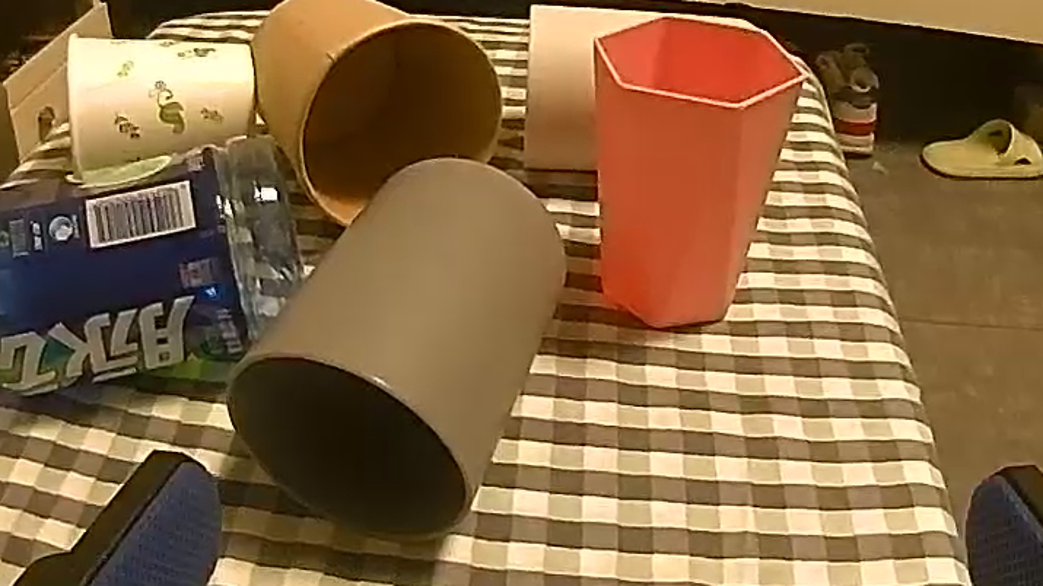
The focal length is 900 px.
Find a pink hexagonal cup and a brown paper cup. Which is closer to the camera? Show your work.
Pink hexagonal cup: pixel (695, 174), depth: about 28.1 cm
Brown paper cup: pixel (381, 115), depth: about 40.5 cm
Compare the depths: 28.1 < 40.5
Closer: pink hexagonal cup
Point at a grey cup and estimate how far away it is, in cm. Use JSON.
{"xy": [403, 349], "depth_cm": 21.4}
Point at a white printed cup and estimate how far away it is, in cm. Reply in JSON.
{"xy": [155, 101], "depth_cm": 33.4}
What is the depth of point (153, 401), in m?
0.27
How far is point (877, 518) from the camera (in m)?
0.25
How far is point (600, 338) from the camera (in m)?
0.31
